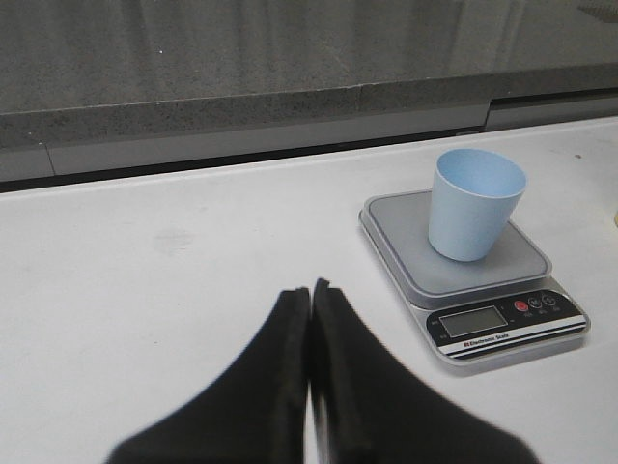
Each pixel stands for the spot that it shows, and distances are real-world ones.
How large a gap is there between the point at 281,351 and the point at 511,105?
716 mm

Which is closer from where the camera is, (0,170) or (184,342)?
(184,342)

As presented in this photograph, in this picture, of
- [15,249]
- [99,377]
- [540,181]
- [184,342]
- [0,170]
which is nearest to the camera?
[99,377]

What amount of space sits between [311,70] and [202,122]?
0.17 meters

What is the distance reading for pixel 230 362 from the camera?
1.255 ft

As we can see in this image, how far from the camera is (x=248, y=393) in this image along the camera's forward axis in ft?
0.23

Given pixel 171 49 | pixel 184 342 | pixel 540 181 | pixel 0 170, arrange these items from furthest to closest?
1. pixel 171 49
2. pixel 540 181
3. pixel 0 170
4. pixel 184 342

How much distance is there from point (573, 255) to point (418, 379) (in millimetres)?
499

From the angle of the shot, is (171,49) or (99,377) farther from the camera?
(171,49)

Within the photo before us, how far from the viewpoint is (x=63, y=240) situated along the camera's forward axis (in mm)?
488

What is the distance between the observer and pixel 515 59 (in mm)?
703

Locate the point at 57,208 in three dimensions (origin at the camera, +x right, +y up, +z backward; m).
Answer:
(-0.279, 0.003, -0.529)

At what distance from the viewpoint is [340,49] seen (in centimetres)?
70.3

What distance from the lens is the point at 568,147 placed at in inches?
27.03

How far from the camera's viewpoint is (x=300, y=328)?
9.9 cm

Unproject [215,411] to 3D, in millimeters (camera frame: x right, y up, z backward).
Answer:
(-13, -27, -65)

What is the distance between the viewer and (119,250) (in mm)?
479

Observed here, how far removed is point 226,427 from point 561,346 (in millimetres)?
422

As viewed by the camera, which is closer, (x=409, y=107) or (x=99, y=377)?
(x=99, y=377)

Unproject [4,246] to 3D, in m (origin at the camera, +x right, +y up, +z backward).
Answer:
(-0.305, -0.035, -0.477)

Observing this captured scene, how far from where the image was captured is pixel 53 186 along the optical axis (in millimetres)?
581

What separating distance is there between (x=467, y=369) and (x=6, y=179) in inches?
20.83

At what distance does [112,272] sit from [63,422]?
150mm
